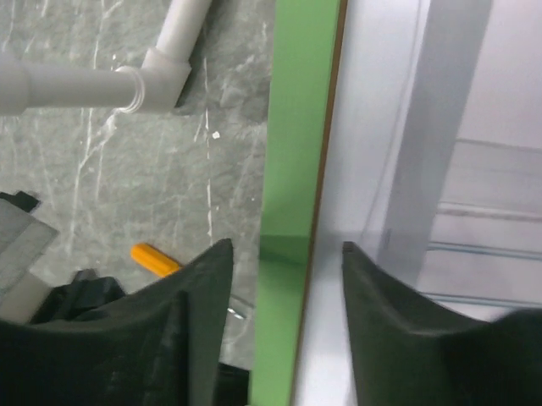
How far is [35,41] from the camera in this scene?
1.267 feet

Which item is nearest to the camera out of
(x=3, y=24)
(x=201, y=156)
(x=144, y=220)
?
(x=201, y=156)

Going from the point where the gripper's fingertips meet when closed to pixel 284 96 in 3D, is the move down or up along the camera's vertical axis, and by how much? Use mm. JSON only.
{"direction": "up", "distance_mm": 55}

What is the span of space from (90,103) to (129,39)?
0.386 feet

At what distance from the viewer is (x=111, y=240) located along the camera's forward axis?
38.9 cm

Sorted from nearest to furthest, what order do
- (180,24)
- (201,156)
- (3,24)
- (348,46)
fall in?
1. (348,46)
2. (180,24)
3. (201,156)
4. (3,24)

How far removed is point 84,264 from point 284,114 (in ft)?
1.212

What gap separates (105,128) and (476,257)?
1.105ft

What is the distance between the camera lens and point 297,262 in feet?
0.491

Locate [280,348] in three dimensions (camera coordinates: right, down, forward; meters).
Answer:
(0.005, 0.067, 0.170)

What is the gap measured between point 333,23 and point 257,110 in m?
0.171

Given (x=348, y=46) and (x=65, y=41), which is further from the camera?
(x=65, y=41)

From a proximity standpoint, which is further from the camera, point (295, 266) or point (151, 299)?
point (295, 266)

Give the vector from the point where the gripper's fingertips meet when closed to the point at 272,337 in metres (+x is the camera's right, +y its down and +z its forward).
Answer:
(-0.006, 0.043, 0.018)

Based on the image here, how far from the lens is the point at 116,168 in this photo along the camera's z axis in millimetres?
366

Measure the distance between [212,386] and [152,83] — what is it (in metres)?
0.230

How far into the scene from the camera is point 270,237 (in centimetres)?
14.8

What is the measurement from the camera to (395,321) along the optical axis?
2.59 inches

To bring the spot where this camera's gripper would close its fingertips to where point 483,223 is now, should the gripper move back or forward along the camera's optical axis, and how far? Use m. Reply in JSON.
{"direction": "forward", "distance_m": 0.070}

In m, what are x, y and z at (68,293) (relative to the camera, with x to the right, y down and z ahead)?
(-0.094, 0.043, 0.179)

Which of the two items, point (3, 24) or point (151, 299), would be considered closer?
point (151, 299)

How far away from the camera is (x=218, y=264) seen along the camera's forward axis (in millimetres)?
114

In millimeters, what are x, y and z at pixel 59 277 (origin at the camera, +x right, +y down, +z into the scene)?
(-243, 86, 443)

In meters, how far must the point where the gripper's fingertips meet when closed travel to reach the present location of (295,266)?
0.009

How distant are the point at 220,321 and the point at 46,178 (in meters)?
0.388

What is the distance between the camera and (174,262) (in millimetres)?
347

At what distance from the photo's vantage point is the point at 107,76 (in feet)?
0.819
